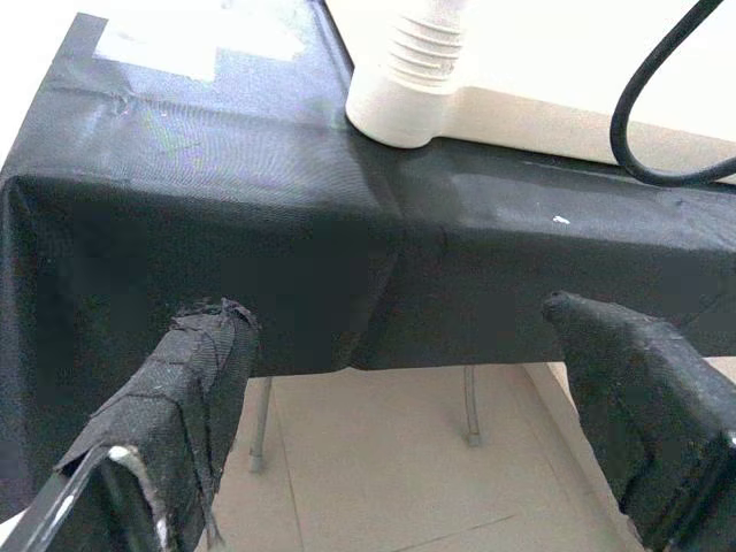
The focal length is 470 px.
pixel (200, 514) depth estimate: 7 centimetres
depth at pixel (480, 114): 27 centimetres
estimated depth of pixel (606, 223): 27 centimetres
more distant: pixel (235, 56) or pixel (83, 84): pixel (235, 56)
distance camera to pixel (347, 263): 22 centimetres
pixel (672, 457) distance from viewpoint: 6 centimetres
